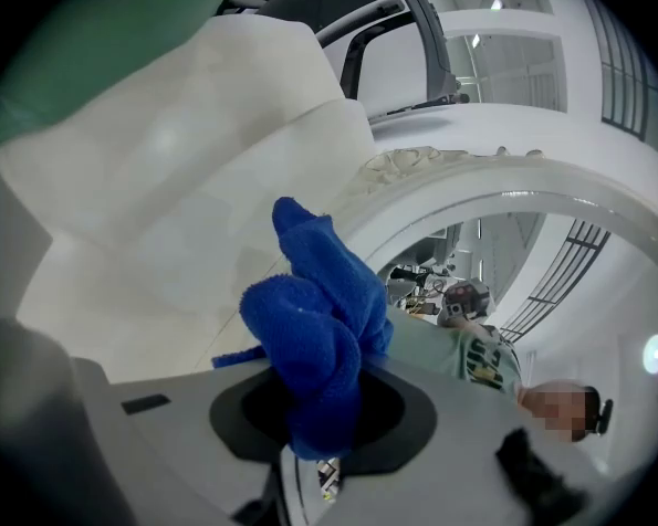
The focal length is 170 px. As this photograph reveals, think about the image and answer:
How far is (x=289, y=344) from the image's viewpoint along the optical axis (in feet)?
0.21

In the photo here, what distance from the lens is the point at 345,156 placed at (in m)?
0.27

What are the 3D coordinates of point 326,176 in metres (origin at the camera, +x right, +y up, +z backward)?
(-0.003, 0.135, -0.245)

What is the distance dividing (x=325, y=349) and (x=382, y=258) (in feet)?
0.46

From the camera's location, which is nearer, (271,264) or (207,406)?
(207,406)

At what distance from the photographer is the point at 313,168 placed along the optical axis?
8.78 inches

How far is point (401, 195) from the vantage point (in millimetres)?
165

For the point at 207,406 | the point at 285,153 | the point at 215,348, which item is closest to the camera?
the point at 207,406

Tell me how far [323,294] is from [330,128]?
0.28 meters

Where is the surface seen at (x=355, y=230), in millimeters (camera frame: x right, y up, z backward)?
(25, 31, -156)

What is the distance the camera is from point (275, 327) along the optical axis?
0.07 metres

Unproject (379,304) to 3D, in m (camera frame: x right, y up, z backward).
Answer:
(0.027, -0.022, -0.086)

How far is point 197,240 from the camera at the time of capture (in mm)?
131

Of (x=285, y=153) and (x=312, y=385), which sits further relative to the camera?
(x=285, y=153)

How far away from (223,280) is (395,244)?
0.627 feet

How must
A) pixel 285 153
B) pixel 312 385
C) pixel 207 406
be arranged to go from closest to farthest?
pixel 207 406 < pixel 312 385 < pixel 285 153

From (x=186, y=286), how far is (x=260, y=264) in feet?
0.27

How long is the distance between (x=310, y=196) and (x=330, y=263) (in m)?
0.18

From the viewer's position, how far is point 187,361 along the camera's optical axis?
0.13m

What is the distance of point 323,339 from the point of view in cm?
6.8

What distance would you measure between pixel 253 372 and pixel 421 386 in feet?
0.25

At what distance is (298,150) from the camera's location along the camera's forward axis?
19.8 cm
